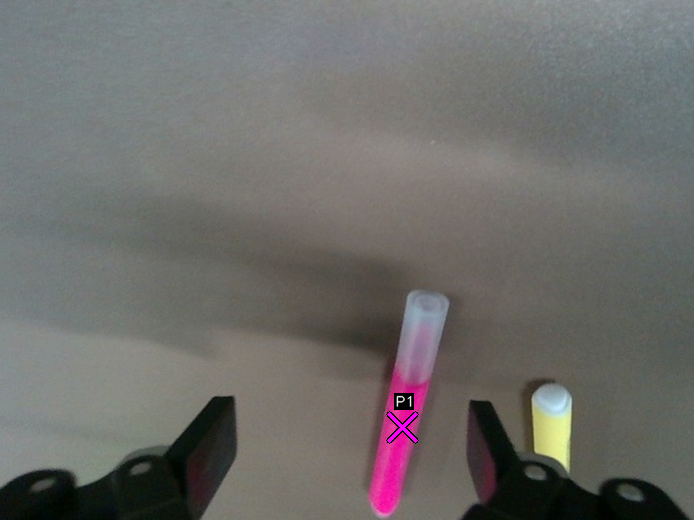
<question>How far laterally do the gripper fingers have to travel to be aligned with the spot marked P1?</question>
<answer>It comes to 2.0 cm to the right.</answer>
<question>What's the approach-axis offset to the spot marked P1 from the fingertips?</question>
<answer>Something like 3.1 cm.</answer>
